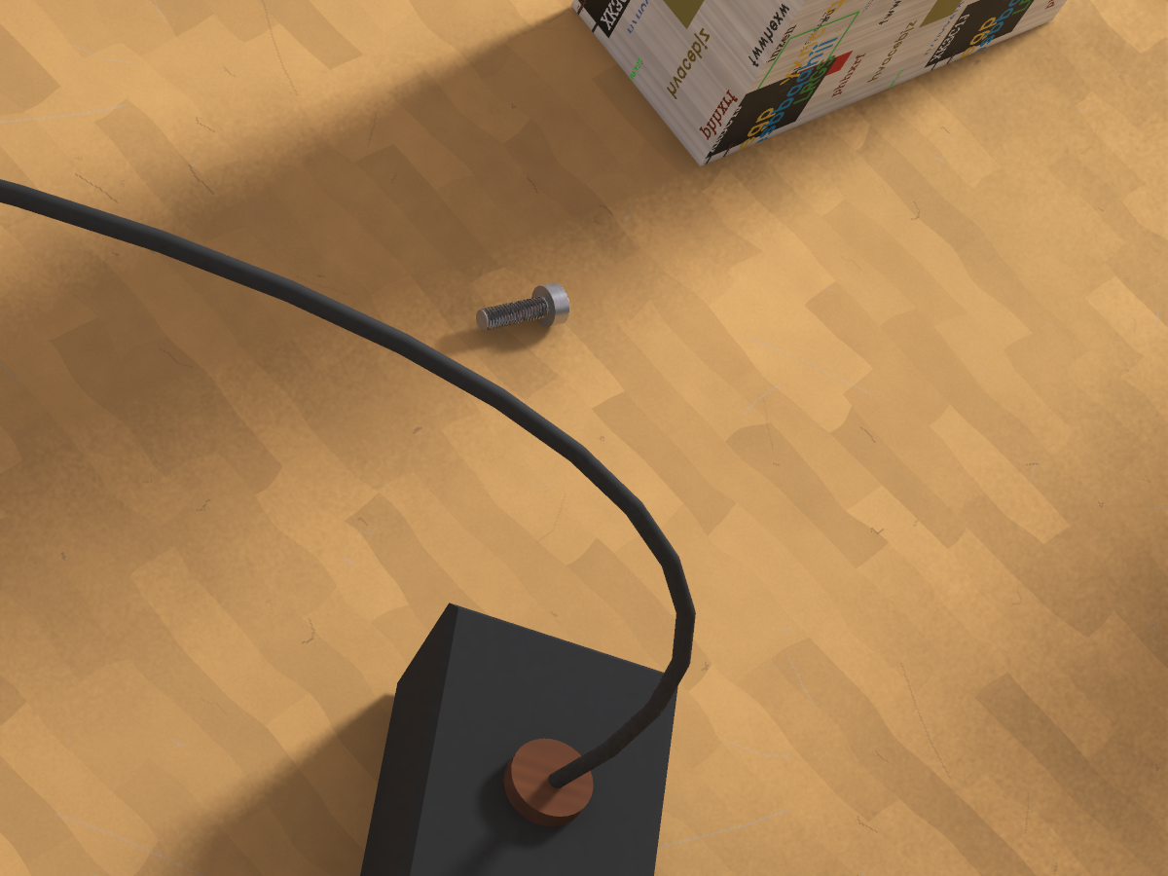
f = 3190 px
What is the true 3D distance from the spot at pixel (961, 38) to the bolt @ (537, 308) (meters)? Roughly is fine.
Answer:
That's roughly 0.19 m.
Find the depth of the bolt @ (537, 308). I need it in meters. Roughly is fine.
Answer:
Depth: 0.85 m.
Estimate the distance that separates the spot at pixel (1143, 203) and the spot at pixel (563, 643). I need it in meters. Roughly is fine.
Answer:
0.31 m
What's the z-distance of the spot at pixel (157, 235) from the camera (meters)? Roughly is fine.
Answer:
It's 0.55 m away.
Roughly how far is the spot at pixel (157, 235) from the spot at pixel (133, 163) in the actual scene (meters)? Roughly is fine.
Answer:
My estimate is 0.29 m.
Is the spot at pixel (618, 816) in excess of 0.38 m from the lens? True or false?
Answer:
true
